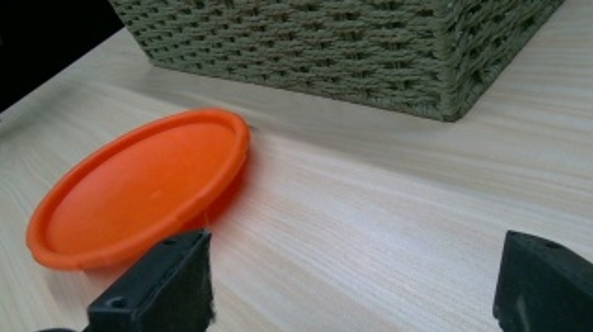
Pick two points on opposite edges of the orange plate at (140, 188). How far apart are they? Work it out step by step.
Actual size: about 14.4 cm
Opposite edges: (31, 248), (249, 137)
Size in pixels = sqrt((249 - 31)^2 + (248 - 137)^2) = 245 px
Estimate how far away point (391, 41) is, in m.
0.20
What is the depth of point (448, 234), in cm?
17.2
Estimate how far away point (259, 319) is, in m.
0.18
